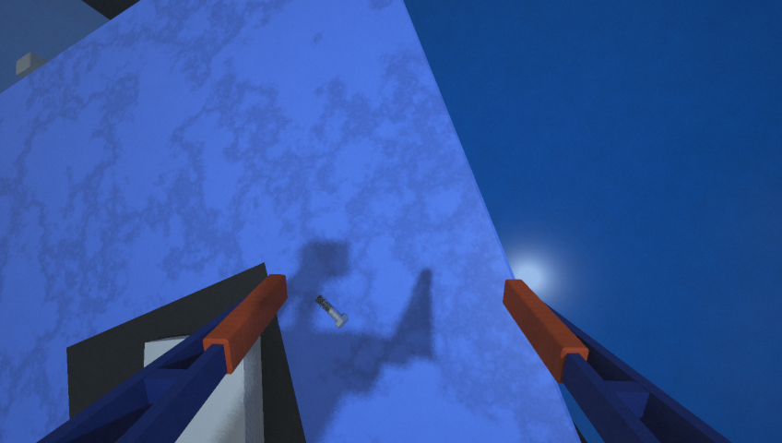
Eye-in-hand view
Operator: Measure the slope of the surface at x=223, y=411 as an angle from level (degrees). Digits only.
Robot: 0
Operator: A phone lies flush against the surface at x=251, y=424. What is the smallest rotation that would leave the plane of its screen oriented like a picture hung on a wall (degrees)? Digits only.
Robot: 0
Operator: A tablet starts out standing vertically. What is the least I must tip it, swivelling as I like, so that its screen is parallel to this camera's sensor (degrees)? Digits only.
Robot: 72
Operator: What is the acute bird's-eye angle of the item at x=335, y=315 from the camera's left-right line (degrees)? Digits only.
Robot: 38
